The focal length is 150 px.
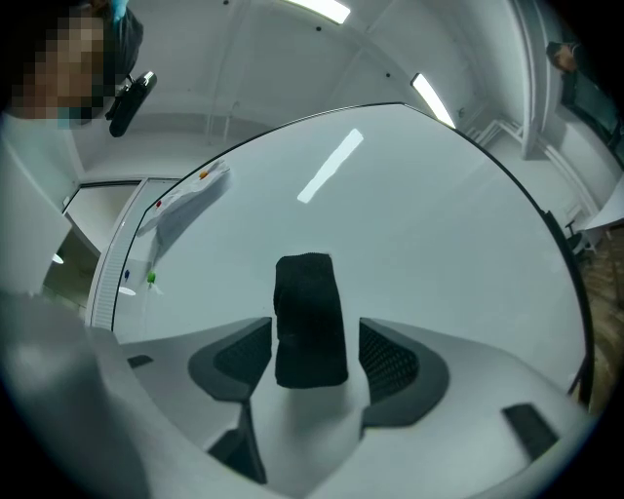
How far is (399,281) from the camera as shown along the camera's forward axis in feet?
0.457

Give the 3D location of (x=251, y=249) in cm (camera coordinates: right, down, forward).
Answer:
(-8.7, 0.2, 20.2)

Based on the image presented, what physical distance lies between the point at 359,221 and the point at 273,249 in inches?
4.64

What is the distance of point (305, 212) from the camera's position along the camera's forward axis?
0.209m

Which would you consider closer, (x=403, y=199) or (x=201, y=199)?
(x=403, y=199)

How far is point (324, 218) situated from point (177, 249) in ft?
1.041

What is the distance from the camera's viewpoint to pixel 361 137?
277 mm

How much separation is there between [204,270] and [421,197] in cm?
35.1

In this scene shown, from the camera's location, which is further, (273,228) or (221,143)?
(221,143)

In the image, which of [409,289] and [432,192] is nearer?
[409,289]

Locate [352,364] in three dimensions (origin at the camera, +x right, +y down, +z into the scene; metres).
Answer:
(0.038, 0.108, 0.115)

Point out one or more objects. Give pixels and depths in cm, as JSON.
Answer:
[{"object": "whiteboard", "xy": [429, 215], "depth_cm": 16.2}]

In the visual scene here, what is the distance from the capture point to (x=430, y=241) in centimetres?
14.8

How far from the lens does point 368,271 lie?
5.99 inches

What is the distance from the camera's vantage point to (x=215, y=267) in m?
0.204

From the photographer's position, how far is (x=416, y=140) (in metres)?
0.240

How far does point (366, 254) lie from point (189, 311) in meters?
0.268

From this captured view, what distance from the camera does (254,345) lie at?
72mm
